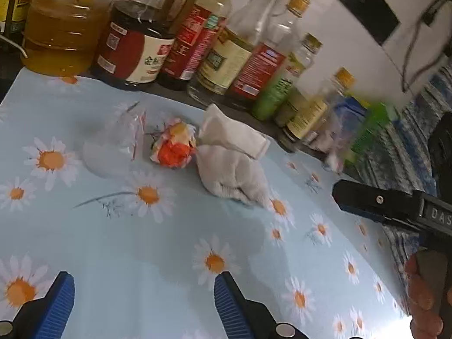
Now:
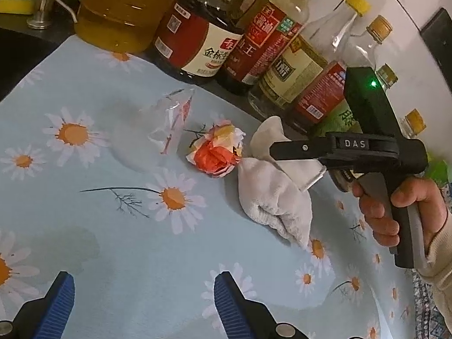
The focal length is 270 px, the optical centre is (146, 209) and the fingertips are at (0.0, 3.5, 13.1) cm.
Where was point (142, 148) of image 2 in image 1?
[113, 159]
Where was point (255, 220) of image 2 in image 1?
[219, 195]
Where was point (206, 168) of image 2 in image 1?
[169, 163]
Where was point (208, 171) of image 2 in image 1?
[171, 165]
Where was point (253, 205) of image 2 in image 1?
[215, 184]
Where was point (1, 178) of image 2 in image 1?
[1, 212]
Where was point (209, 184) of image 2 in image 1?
[173, 175]
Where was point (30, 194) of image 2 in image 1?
[31, 220]
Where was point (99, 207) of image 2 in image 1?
[91, 217]
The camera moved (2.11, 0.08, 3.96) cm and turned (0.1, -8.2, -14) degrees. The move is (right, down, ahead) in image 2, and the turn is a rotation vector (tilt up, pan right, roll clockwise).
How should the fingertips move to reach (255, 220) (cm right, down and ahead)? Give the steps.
Same point in image 1: (219, 195)
Lens distortion: small
Corrected for the turn = (219, 195) rotated by (-0.1, 8.2, 14) degrees = (263, 219)
Shift in x = 263 - 255 = 8 px, too small to triangulate
Depth by eye ~ 25.3 cm
Right of the camera ~ 10.9 cm
Down from the camera ~ 1.1 cm
From the fingertips = (right, down, depth) - fingertips = (10.9, 1.1, 25.3) - (0.0, 3.5, 13.1) = (10.9, -2.4, 12.2) cm
Between the fingers? no
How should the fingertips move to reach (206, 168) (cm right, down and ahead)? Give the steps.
Same point in image 1: (169, 163)
Lens distortion: too large to triangulate
Depth by eye ~ 24.1 cm
Right of the camera ~ 5.5 cm
Down from the camera ~ -3.8 cm
From the fingertips = (right, down, depth) - fingertips = (5.5, -3.8, 24.1) - (0.0, 3.5, 13.1) = (5.5, -7.3, 11.0) cm
Between the fingers? no
